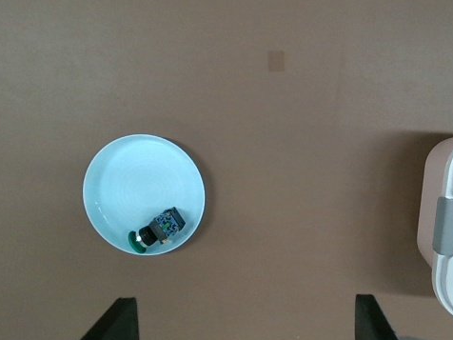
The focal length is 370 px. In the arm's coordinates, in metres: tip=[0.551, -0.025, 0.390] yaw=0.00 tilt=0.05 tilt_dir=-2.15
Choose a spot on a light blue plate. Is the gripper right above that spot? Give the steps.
Light blue plate: pixel (141, 174)
Where the gripper would land: (273, 170)
Offset right in the picture ≈ -0.203 m
Offset up in the picture ≈ -0.004 m
Picture right, in the arm's axes = (cos(yaw), sin(yaw)) = (cos(0.00), sin(0.00)) = (1.000, 0.000)
Picture up, in the arm's axes = (-sin(yaw), cos(yaw)) = (0.000, 1.000)
Move = offset right × picture right + offset up × picture up = -0.203 × (1.000, 0.000) + (-0.004) × (0.000, 1.000) = (-0.203, -0.004) m
Target = tip + move = (0.551, -0.025) + (-0.203, -0.004) = (0.348, -0.029) m
Length of the move = √((-0.203)² + (-0.004)²) = 0.203 m
Lined up (within 0.02 m)? 0.203 ≥ 0.02, so no
